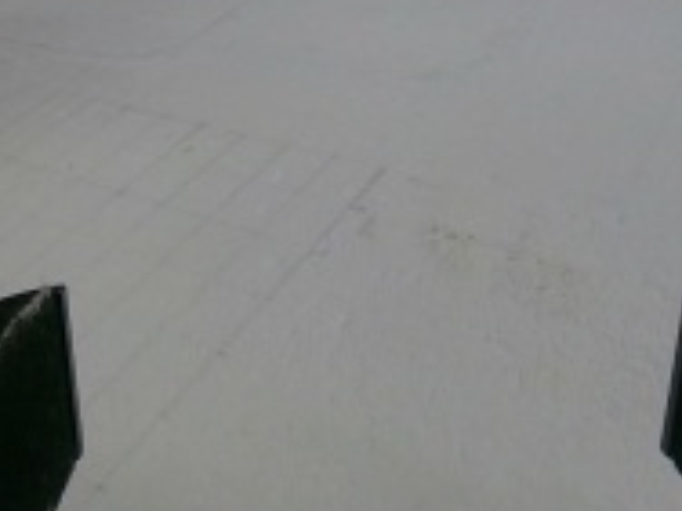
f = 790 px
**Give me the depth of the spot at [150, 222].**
0.255 meters.

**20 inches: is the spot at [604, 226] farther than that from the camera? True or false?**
False.

